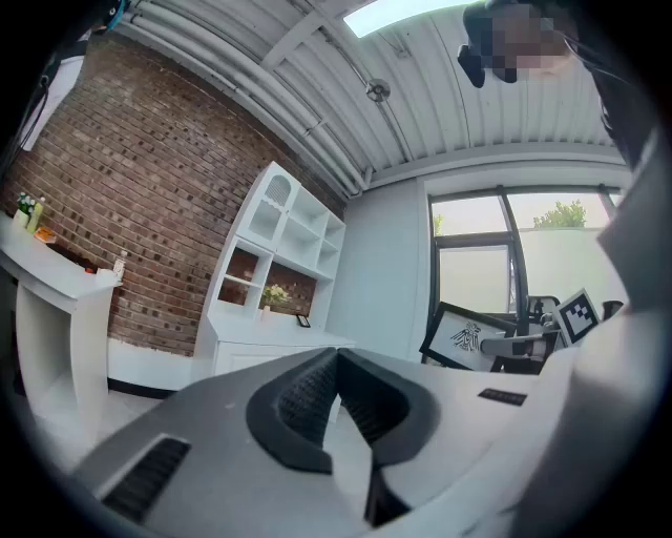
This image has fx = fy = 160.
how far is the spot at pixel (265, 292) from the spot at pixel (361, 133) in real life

78.2 inches

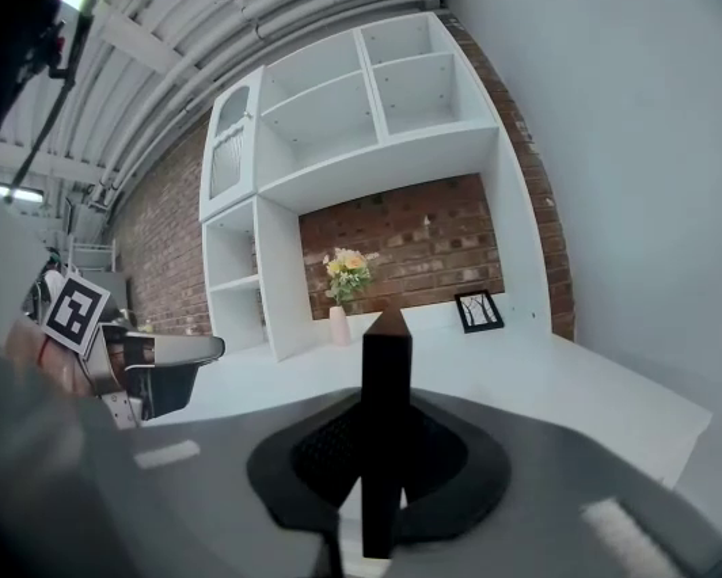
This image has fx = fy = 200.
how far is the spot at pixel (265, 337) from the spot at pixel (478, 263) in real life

35.4 inches

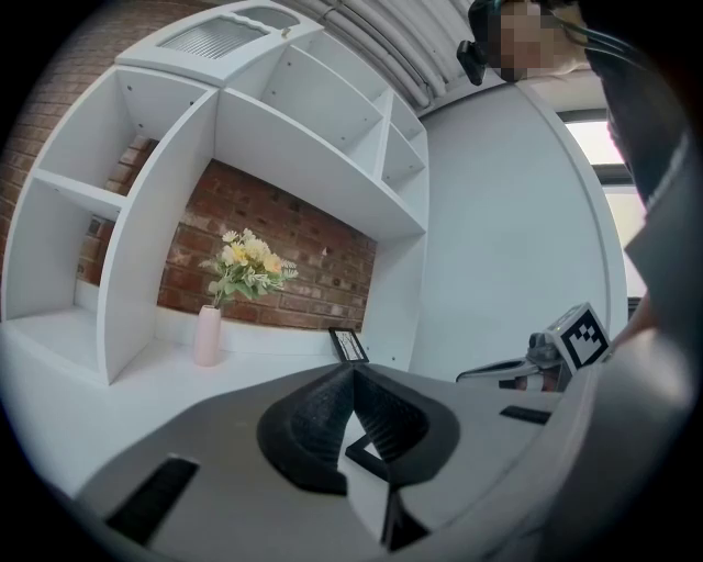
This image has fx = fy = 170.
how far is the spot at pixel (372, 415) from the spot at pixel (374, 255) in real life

31.4 inches

